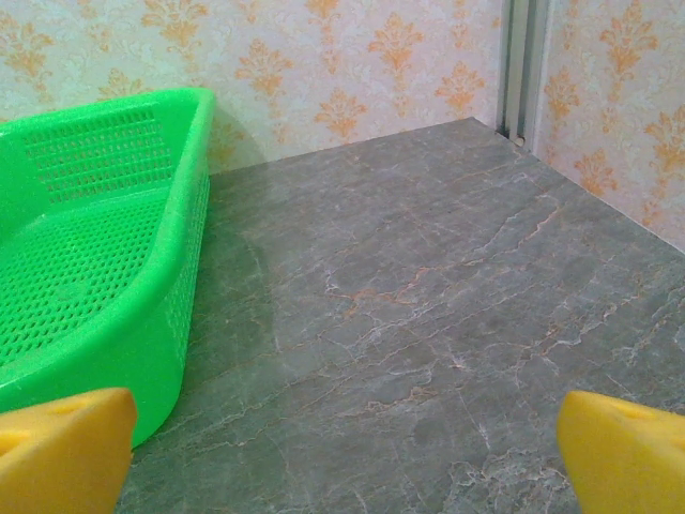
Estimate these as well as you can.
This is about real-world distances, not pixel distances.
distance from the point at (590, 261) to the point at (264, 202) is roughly 27.7 cm
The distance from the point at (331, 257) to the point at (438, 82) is 28.1 cm.
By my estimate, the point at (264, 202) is 40.2 cm from the camera.
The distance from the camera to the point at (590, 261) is 27.2 cm.
